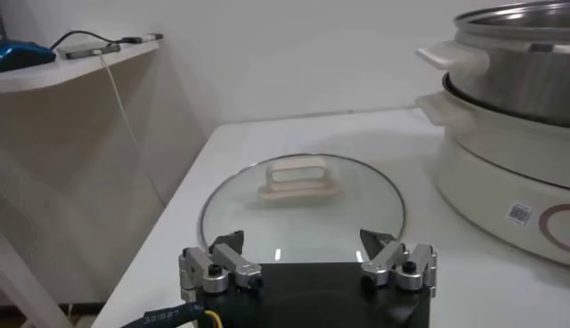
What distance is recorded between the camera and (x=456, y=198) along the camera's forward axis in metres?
0.358

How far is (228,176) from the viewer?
52.3cm

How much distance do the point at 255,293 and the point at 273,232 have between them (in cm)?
23.5

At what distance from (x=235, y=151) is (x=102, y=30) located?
41.2 centimetres

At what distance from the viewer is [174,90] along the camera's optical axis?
0.705 metres

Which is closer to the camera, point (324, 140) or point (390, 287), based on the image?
point (390, 287)

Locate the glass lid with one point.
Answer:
(303, 209)

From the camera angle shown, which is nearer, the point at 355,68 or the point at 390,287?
the point at 390,287

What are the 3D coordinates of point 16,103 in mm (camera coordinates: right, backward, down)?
(-680, -737, -164)

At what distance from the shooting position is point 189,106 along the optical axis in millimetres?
723

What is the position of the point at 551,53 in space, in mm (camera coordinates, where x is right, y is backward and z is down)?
(205, -225, -88)

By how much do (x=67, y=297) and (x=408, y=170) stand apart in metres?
1.342

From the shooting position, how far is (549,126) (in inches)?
9.31

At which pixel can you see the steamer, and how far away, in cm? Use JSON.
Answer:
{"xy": [508, 116], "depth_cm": 26.0}

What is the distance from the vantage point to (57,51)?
1.713 feet

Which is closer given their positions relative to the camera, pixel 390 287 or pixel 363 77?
pixel 390 287

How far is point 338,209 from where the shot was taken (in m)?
0.404

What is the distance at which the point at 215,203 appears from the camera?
17.84 inches
